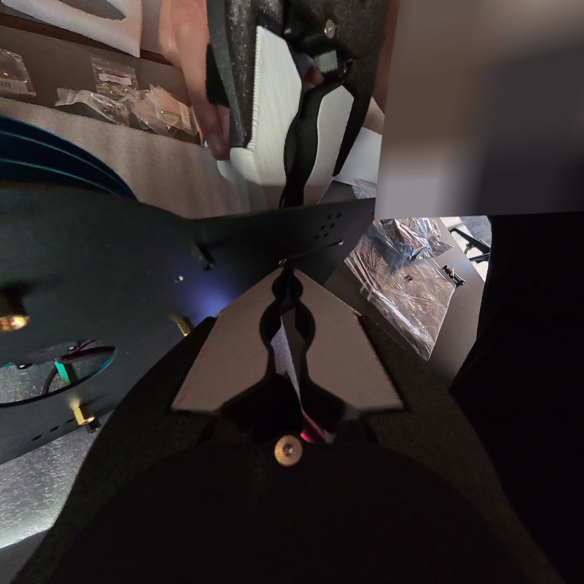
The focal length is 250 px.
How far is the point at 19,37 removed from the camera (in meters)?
0.240

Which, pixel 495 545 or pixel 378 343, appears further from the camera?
pixel 378 343

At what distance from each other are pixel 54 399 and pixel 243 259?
0.108 metres

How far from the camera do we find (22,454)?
0.133m

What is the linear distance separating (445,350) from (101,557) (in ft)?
1.280

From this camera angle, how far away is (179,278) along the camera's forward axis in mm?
98

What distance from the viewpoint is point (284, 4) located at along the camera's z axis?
0.097 meters

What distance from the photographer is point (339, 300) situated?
0.104 m

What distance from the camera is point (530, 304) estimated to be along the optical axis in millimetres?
189

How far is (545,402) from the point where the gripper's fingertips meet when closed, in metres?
0.185

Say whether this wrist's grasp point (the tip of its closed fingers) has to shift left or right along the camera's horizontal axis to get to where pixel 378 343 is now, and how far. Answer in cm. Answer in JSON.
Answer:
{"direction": "right", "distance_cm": 2.9}

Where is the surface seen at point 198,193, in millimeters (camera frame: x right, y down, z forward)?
(-99, -104, 259)

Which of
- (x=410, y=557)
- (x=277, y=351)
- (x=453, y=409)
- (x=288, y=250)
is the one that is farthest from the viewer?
(x=277, y=351)

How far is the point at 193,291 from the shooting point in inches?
4.37

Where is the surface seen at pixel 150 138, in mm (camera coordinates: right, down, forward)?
(-150, -162, 259)

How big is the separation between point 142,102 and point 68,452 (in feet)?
1.080

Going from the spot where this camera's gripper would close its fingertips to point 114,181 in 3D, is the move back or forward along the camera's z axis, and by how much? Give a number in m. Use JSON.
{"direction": "back", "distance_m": 0.035}

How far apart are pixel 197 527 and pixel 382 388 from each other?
0.051 m

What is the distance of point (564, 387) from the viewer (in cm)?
15.4

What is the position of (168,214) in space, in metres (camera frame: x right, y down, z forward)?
(-0.037, -0.023, 0.074)

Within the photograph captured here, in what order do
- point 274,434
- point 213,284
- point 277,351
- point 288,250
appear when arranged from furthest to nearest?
point 277,351
point 274,434
point 288,250
point 213,284

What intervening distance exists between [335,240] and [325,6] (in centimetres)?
11.3

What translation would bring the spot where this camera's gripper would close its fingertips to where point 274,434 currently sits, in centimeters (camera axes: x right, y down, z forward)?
(-1.4, 12.7, 4.1)

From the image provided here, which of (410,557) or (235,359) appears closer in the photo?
(410,557)

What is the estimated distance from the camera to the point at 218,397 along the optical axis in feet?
0.216

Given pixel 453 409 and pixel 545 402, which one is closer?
pixel 453 409

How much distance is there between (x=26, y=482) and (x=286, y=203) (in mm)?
207
